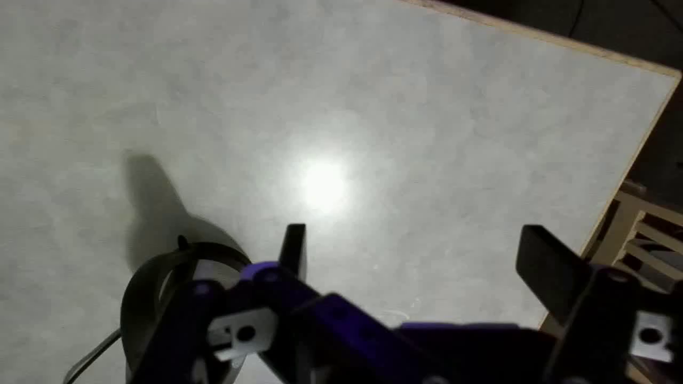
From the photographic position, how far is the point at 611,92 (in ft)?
1.821

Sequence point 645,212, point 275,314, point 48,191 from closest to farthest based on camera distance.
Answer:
1. point 275,314
2. point 48,191
3. point 645,212

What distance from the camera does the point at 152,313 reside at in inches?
15.50

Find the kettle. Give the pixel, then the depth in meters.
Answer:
(140, 315), 0.391 meters

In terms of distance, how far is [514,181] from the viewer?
60.3 cm

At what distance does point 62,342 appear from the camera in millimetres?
642

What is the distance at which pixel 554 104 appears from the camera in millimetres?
554

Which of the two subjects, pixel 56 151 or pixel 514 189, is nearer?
pixel 56 151

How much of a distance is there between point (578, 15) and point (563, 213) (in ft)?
3.573

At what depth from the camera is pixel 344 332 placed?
0.279 feet

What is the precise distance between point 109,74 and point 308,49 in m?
0.245

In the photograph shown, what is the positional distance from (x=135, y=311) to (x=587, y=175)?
25.43 inches

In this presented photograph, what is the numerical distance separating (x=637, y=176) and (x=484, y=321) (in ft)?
4.416

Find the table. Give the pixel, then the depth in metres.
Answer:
(437, 123), 0.550 metres

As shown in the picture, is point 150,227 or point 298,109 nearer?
point 298,109

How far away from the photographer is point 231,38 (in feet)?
1.561

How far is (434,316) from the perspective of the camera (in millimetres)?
708

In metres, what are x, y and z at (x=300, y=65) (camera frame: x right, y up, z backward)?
(-0.054, 0.164, -0.498)

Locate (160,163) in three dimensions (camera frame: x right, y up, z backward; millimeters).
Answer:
(-247, 42, -532)
